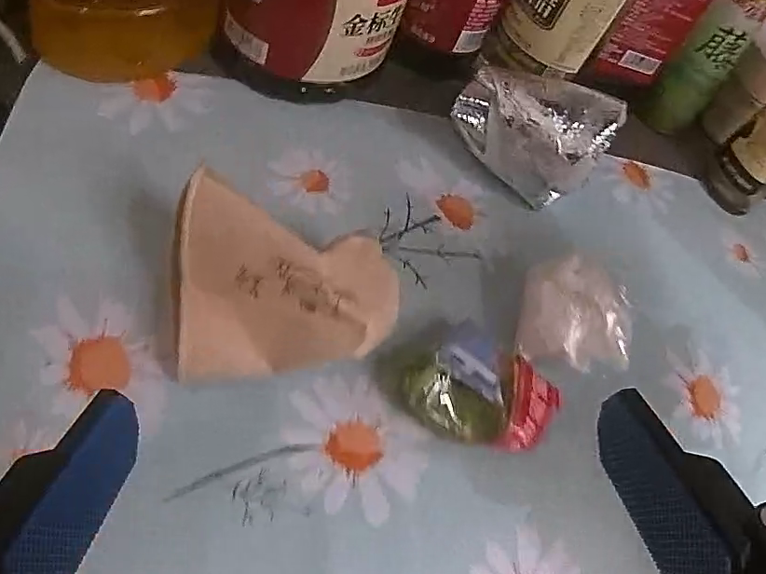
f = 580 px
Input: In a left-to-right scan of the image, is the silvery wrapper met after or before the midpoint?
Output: after
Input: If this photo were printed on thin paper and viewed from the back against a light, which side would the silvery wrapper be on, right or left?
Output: left
